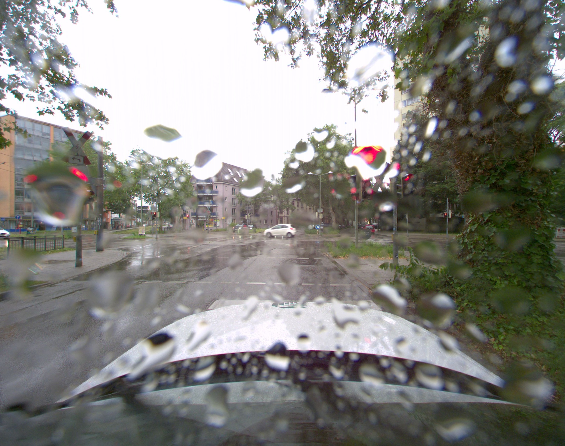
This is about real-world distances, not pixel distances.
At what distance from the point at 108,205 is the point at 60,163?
1938 mm

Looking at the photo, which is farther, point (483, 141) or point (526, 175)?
point (526, 175)

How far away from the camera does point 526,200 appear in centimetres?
2194

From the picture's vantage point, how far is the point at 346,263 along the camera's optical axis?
7.84 meters

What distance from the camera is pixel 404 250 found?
946 centimetres

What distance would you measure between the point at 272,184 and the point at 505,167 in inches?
2050

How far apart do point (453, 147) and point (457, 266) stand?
1.88 m

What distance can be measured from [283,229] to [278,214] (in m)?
50.9

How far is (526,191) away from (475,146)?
95.8ft

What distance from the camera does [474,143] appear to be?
3045mm

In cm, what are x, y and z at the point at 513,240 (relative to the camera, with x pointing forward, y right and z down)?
(2208, 2371, 194)

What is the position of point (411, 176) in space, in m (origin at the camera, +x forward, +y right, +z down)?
(6.71, 3.97, -1.43)

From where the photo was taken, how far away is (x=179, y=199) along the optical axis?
114 feet

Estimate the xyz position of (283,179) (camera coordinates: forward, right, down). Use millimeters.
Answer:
(39843, -571, -7762)

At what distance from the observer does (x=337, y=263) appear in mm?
7791

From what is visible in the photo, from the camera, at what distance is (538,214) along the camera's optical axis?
103 ft

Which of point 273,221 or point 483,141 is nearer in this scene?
point 483,141

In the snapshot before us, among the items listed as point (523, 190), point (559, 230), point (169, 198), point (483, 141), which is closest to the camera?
point (483, 141)

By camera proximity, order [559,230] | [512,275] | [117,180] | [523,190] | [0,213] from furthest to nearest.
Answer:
[0,213] > [117,180] > [523,190] > [559,230] > [512,275]

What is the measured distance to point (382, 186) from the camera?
23.1 ft

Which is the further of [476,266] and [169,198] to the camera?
[169,198]

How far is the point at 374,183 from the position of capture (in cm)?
701

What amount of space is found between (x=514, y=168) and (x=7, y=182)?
8299 centimetres
